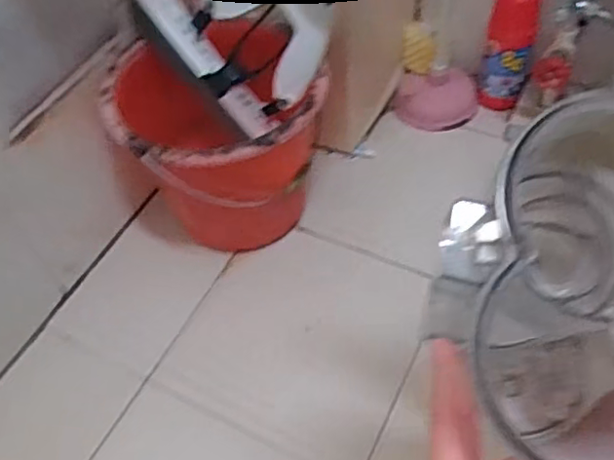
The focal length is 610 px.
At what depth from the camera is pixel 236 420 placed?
755 millimetres

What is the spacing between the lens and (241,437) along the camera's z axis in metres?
0.745

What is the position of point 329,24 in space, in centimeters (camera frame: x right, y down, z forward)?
(2.7, -23.9, 71.6)

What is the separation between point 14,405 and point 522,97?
0.882 m

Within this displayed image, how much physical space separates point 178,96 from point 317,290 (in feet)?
1.104

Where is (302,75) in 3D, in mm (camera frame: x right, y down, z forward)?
(-5, -185, 736)

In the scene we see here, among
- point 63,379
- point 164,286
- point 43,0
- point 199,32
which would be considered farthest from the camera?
point 164,286

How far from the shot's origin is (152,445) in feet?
2.453

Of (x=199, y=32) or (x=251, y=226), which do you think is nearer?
(x=199, y=32)

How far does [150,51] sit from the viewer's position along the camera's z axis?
826 millimetres

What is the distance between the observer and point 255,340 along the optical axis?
0.817m

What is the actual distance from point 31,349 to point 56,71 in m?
0.375

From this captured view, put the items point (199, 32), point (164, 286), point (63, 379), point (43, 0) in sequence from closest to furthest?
point (43, 0), point (199, 32), point (63, 379), point (164, 286)

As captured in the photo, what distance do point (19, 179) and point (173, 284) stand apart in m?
0.294

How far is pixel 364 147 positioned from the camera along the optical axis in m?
1.008

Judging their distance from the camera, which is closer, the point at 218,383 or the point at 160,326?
the point at 218,383

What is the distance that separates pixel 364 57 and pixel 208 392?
51.7 cm

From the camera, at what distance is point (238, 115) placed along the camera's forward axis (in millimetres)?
780

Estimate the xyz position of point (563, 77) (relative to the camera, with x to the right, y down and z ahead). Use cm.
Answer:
(36.6, -21.7, 87.5)

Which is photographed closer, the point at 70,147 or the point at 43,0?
the point at 43,0

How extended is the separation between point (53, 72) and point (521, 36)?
664 mm

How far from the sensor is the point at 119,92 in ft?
2.628

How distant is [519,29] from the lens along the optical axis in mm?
924
